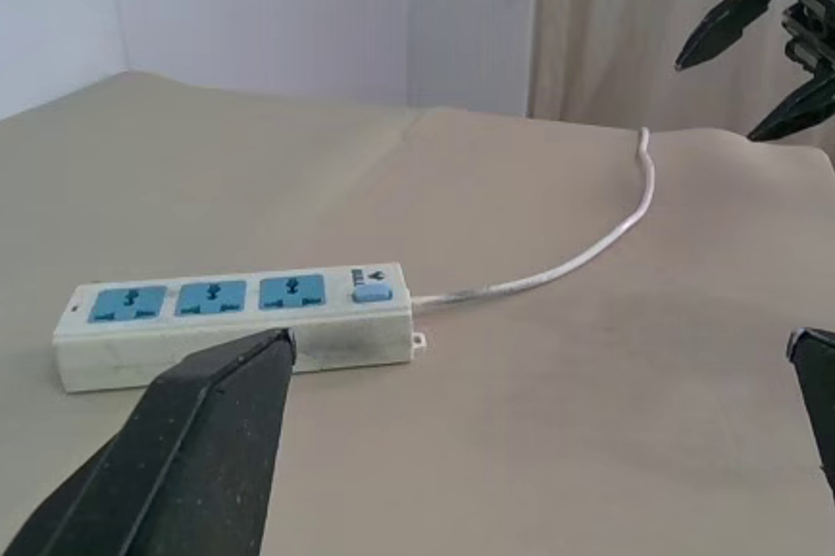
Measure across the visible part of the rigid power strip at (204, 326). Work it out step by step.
True span ≈ 16.9 cm
Edge pixels: (54, 340), (410, 309)
Span in the image = √((410 - 54)² + (340 - 309)²) = 357 px
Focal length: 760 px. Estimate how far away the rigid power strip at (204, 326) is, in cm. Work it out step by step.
Distance = focal length × true span / span in the image = 760 × 16.9 / 357 = 36.0 cm
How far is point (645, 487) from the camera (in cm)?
31.6
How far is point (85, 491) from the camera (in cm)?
6.4
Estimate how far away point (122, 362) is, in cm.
36.3
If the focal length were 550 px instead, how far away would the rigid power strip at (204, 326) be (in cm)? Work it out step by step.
Distance = focal length × true span / span in the image = 550 × 16.9 / 357 = 26.0 cm
